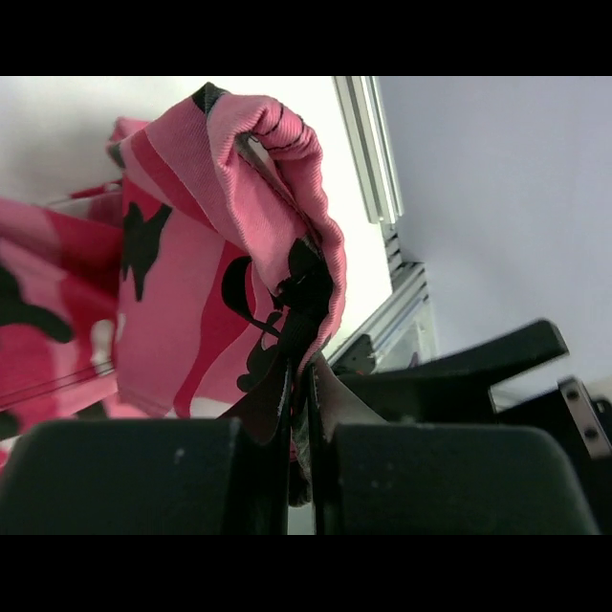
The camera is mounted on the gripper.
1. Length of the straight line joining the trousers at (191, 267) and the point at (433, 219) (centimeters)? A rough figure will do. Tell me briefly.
roughly 55cm
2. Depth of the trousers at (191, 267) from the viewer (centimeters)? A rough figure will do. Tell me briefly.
Looks like 20cm.
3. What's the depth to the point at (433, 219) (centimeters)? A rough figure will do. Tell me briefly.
It's roughly 65cm from the lens.
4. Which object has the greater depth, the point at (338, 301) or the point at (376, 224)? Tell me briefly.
The point at (376, 224) is further away.
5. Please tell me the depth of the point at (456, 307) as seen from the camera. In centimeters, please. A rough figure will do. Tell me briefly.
Depth: 73cm.
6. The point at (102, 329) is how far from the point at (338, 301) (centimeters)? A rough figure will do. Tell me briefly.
They're about 21cm apart.
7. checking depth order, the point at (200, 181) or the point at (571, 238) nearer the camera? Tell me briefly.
The point at (200, 181) is closer to the camera.
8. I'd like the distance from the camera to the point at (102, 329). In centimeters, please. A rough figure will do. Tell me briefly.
I'd estimate 27cm.
